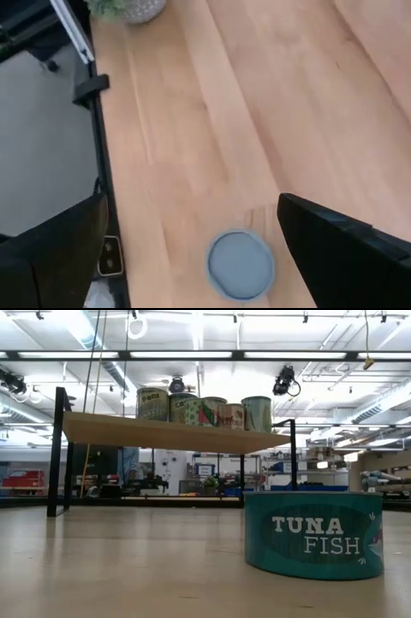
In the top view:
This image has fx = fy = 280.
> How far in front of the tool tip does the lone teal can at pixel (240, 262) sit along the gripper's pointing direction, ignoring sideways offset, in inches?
4.4 inches
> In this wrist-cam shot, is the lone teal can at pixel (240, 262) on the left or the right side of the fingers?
Right
